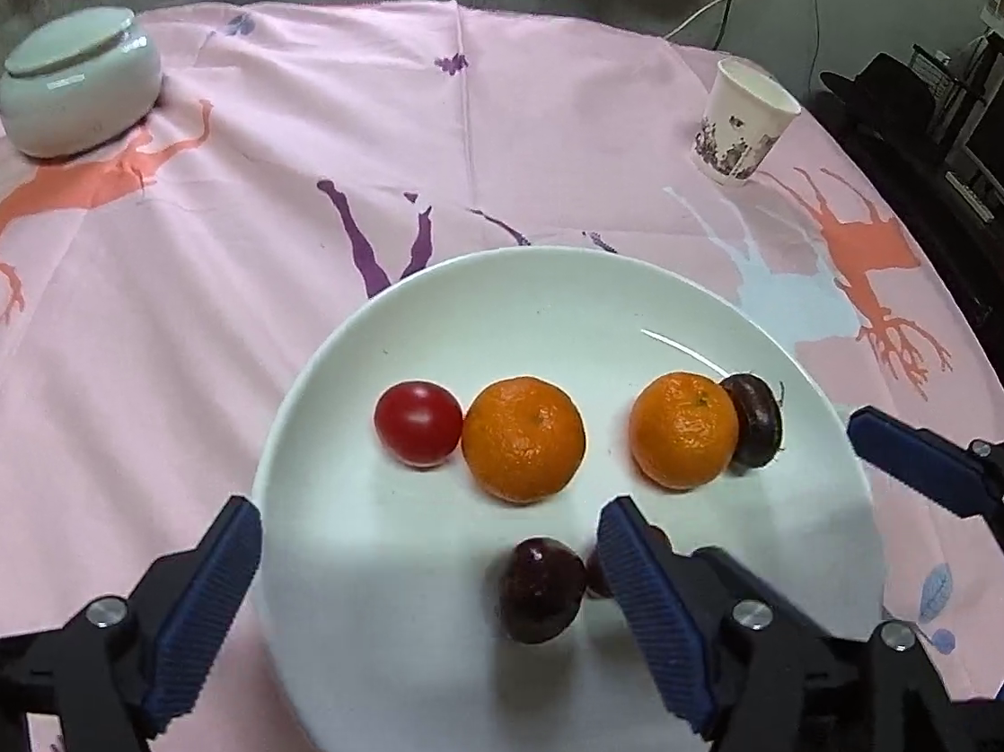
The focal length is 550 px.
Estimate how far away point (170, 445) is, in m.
0.209
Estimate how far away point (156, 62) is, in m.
0.347
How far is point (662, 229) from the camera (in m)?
0.326
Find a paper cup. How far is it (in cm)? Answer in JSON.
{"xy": [742, 119], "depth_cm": 32.3}
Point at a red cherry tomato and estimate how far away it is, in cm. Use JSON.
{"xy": [417, 424], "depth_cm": 19.4}
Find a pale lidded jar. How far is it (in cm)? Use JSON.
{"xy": [79, 83], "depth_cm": 29.0}
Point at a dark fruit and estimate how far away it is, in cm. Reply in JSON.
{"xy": [755, 416], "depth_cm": 19.6}
